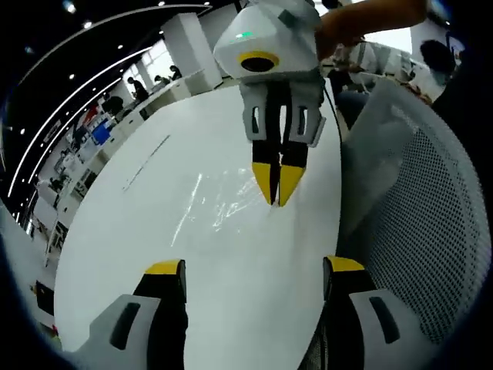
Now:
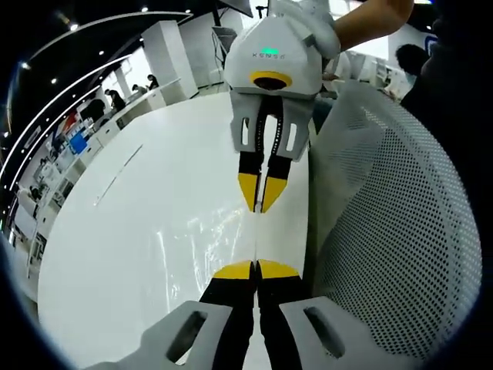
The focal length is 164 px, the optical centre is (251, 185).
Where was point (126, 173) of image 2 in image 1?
[150, 163]
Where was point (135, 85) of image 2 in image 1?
[157, 77]
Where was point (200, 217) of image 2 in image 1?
[225, 209]
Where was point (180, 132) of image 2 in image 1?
[206, 122]
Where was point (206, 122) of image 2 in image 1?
[232, 112]
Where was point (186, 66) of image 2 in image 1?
[208, 57]
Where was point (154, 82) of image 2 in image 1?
[177, 72]
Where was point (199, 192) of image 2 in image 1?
[225, 183]
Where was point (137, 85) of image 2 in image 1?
[159, 76]
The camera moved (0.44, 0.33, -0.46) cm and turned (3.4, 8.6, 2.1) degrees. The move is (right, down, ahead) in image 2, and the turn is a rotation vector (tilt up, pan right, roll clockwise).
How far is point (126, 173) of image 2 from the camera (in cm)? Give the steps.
In image 1: (150, 163)
Lens distortion: too large to triangulate
Depth ≈ 40.9 cm
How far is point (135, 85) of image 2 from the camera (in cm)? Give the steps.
In image 1: (157, 77)
Lens distortion: too large to triangulate
Depth ≈ 360.2 cm
